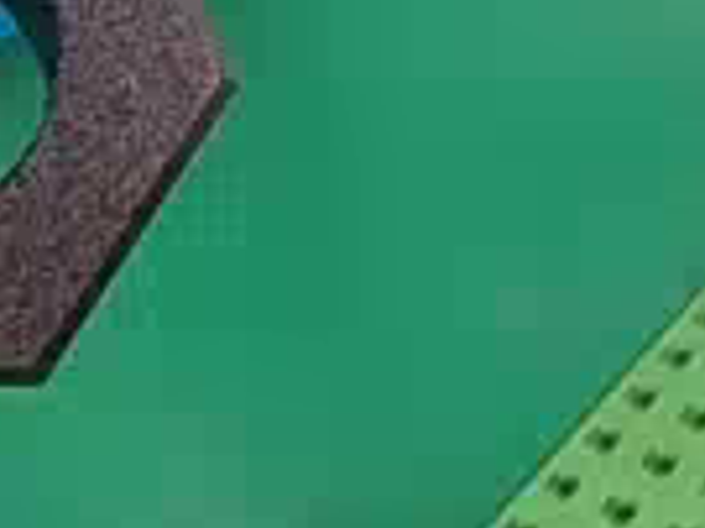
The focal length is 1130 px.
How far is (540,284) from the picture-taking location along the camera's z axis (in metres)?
0.765

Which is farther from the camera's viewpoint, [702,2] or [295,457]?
[702,2]

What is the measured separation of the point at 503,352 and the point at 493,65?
194 millimetres

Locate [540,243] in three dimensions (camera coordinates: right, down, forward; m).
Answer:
(0.127, -0.014, 0.755)

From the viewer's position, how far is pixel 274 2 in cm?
56.9

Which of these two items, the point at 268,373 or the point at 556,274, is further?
the point at 556,274

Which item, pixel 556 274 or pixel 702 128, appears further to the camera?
pixel 702 128

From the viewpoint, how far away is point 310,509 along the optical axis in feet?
2.183

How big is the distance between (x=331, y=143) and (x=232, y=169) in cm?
6.5

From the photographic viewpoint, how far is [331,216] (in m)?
0.626

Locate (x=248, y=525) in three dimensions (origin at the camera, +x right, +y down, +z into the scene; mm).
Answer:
(-57, 147, 634)

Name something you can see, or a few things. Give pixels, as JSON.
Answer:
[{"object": "nut", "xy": [133, 65]}]

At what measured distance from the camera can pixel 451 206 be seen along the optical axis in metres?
0.689

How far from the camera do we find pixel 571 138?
75.4 centimetres

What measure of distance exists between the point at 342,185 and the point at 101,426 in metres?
0.182

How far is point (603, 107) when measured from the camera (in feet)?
2.515

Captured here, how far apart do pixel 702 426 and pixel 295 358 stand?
350 mm

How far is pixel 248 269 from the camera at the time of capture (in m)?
0.595
